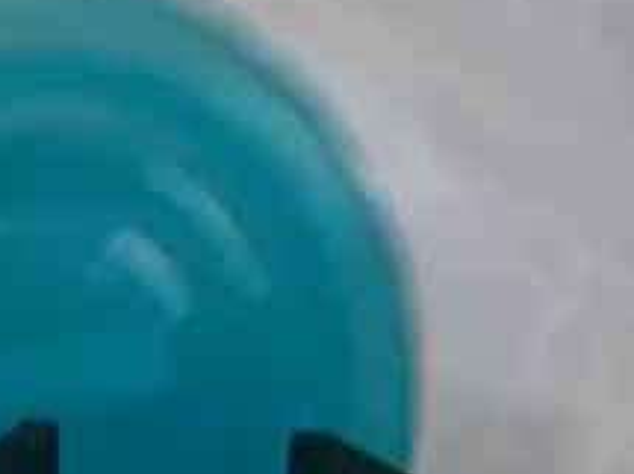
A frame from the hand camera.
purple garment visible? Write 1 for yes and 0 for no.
0
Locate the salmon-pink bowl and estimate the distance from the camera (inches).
This image doesn't seem to have a salmon-pink bowl in it.
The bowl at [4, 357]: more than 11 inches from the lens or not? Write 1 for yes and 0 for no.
0
